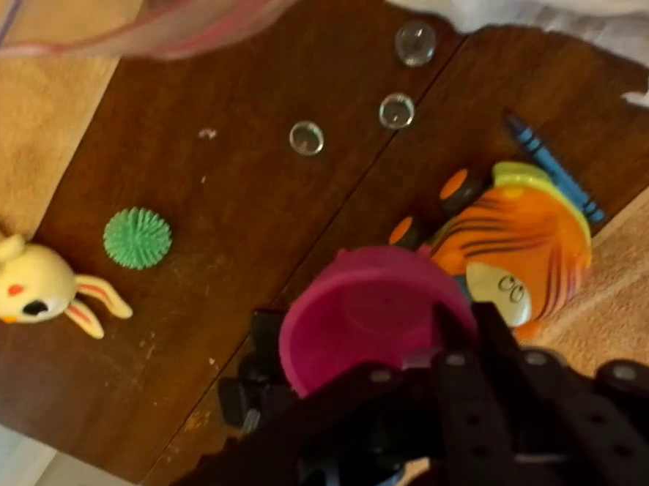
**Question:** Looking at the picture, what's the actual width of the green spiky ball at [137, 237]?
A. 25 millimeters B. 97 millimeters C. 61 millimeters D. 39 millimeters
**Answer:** D.

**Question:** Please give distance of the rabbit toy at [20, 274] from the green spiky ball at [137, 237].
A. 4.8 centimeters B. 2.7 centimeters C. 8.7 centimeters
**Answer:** C.

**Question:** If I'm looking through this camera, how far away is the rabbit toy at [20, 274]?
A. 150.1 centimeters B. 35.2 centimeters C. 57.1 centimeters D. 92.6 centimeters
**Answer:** B.

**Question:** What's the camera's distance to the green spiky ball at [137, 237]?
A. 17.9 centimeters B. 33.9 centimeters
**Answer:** B.

